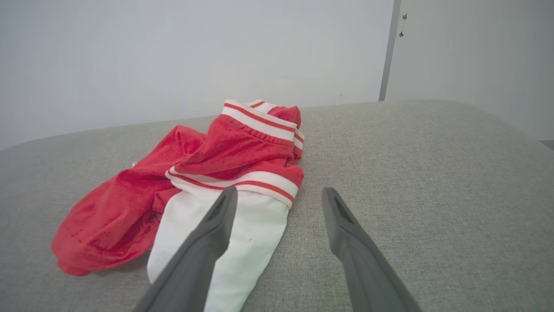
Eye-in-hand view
Depth comparison of the point at [432, 203] and the point at [313, 56]: the farther is the point at [313, 56].
Taking depth into account, the point at [222, 138] and the point at [226, 288] are 101 millimeters apart.
Of the point at [226, 288] and the point at [222, 138], the one in front from the camera's view is the point at [226, 288].
The distance between the camera and the point at [184, 136] comes out to 229 millimeters.
Comparing the point at [506, 202] with the point at [504, 301], the nearer to the camera is the point at [504, 301].
